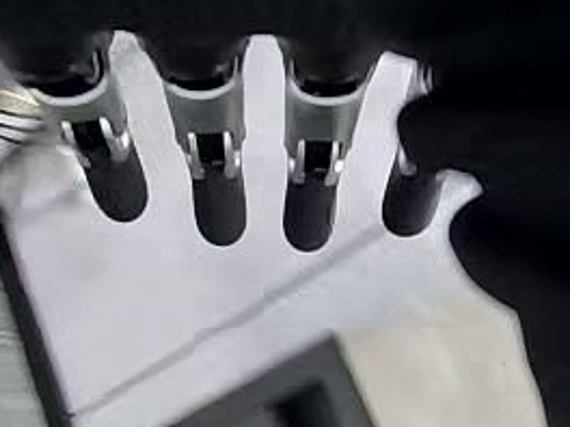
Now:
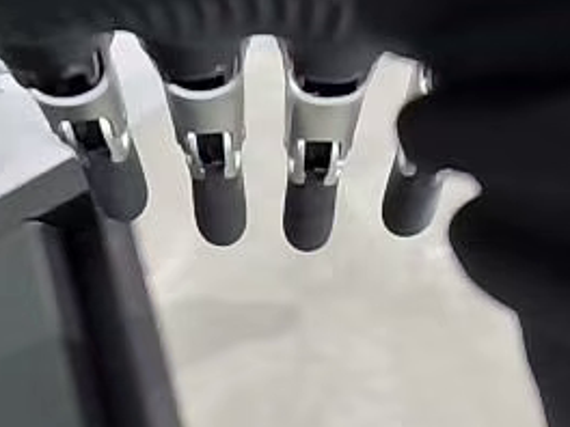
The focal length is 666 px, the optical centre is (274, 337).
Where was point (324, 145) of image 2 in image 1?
on the gripper
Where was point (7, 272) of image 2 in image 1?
out of view
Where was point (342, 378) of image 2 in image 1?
out of view
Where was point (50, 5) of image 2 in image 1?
on the gripper
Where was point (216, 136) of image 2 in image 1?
on the gripper
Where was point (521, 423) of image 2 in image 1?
out of view
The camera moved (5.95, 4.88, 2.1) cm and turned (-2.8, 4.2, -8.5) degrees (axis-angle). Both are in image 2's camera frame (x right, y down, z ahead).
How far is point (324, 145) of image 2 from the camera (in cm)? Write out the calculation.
Same point in image 1: it moves with the camera, so can't triangulate
Depth: about 13.3 cm
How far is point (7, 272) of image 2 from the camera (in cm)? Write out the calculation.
Same point in image 1: out of view, so can't triangulate
Depth: about 26.6 cm
